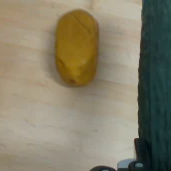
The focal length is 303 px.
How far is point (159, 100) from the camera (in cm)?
18.9
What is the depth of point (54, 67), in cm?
38.4
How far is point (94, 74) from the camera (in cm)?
36.5
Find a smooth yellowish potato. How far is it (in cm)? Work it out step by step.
Pixel: (76, 47)
Endpoints: (55, 47), (98, 47)
Size in pixels = 98 − 55 = 43 px
Physical size ≈ 4.9 cm
Distance = focal length × physical size ÷ size in pixels = 303 × 4.9 ÷ 43 = 34.5 cm
